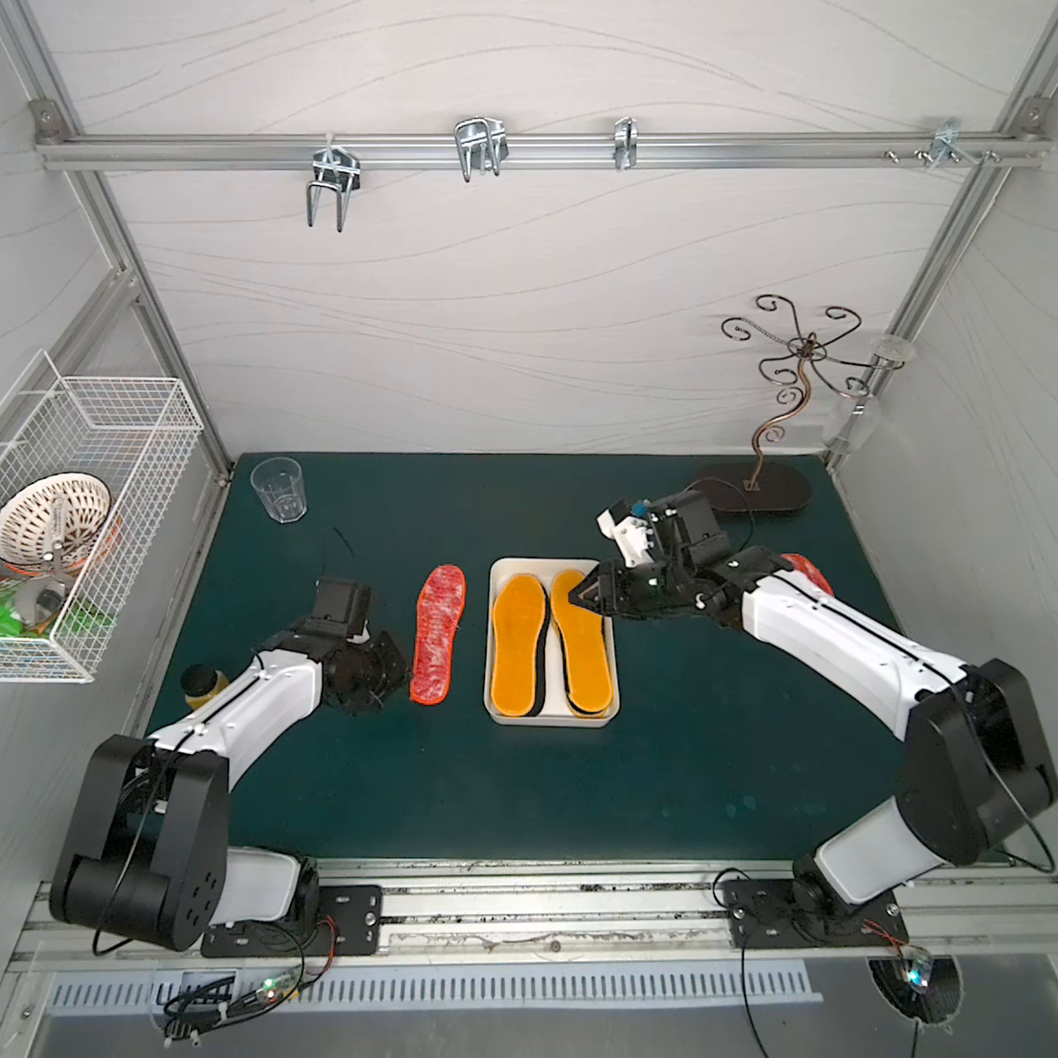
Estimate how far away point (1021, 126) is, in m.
0.799
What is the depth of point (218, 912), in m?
0.465
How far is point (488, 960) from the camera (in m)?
0.729
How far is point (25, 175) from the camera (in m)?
0.779
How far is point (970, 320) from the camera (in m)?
0.932
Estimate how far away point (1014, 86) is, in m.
0.805
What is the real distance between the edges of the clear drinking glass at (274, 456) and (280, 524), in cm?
12.0
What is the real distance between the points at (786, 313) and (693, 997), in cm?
92.5
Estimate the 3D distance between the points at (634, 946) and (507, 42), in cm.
106.5
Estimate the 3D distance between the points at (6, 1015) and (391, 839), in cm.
43.5
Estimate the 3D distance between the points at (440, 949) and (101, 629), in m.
0.515
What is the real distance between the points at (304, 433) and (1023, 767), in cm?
111.9
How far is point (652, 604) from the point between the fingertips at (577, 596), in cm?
13.2
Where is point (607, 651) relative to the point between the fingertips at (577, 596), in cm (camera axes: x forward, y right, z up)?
8.8, 5.4, -9.2
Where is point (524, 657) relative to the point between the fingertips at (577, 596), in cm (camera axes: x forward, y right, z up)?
9.4, -6.9, -10.1
